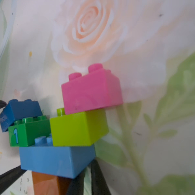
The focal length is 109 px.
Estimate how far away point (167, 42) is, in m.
0.070
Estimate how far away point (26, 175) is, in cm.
15.7
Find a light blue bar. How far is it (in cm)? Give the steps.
Pixel: (55, 160)
Endpoints: (57, 175), (57, 146)
Size in the image = 175 − 146 = 29 px
True size ≈ 2.0 cm
Depth = focal length × true size ÷ size in the image = 109 × 2.0 ÷ 29 = 7.5 cm
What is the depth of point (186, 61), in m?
0.065
